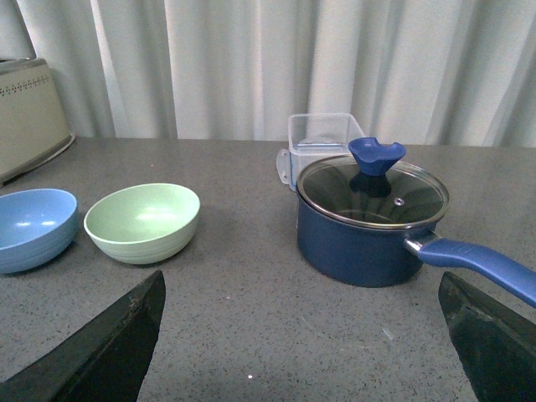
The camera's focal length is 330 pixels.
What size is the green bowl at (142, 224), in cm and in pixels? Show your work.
Actual span ~ 12.8 cm
Edge pixels: (84, 224), (197, 224)
Span in pixels = 197 - 84 = 113 px
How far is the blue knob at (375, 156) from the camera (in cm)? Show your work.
Actual span ~ 5.1 cm
Edge pixels: (353, 156), (403, 156)
Span in pixels = 403 - 353 = 50 px
Depth = focal length * actual span / span in pixels = 330 * 5.1 / 50 = 33.7 cm
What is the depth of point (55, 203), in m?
0.450
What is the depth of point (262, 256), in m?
0.419
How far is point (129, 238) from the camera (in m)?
0.436
